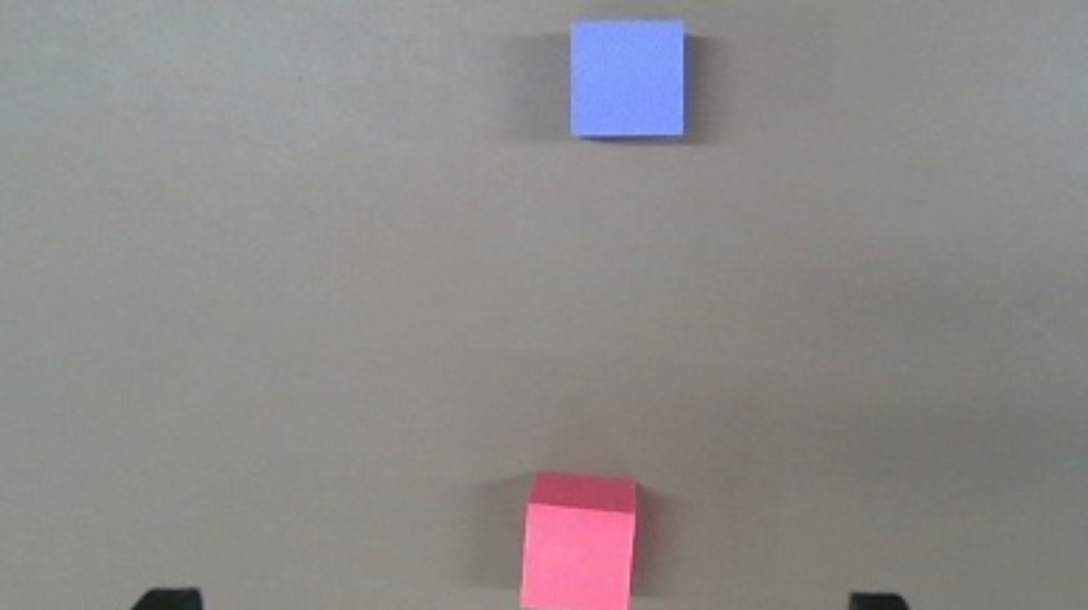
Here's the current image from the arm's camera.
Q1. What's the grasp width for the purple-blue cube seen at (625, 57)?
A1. 0.060 m.

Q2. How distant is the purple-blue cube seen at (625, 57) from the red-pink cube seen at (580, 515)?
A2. 0.254 m.

